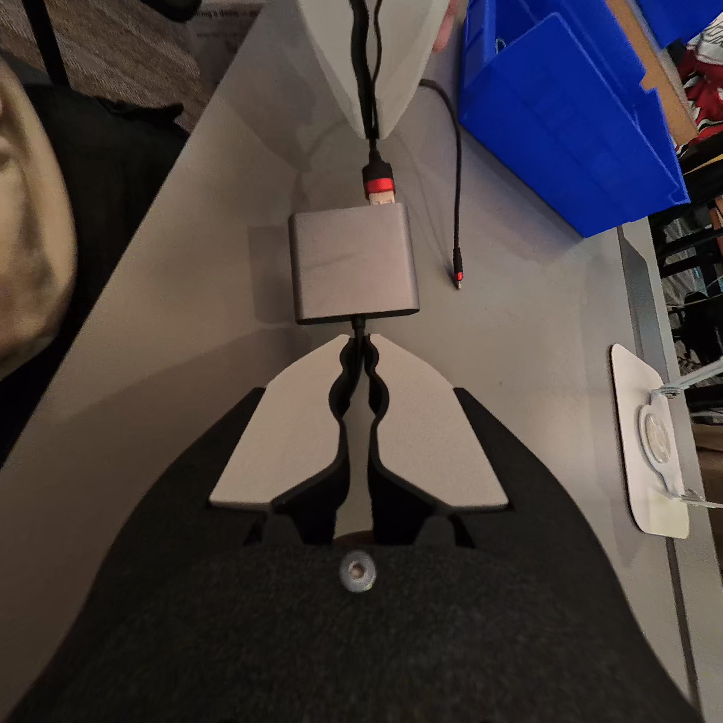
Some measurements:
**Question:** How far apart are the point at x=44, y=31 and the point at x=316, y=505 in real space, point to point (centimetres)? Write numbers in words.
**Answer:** Eighty-eight centimetres.

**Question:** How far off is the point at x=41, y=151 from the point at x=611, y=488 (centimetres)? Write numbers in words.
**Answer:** Fifty-nine centimetres.

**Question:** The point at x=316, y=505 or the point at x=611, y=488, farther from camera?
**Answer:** The point at x=611, y=488.

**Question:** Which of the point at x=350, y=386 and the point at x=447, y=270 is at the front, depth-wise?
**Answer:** The point at x=350, y=386.

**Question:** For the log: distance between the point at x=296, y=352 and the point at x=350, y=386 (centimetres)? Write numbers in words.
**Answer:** Five centimetres.

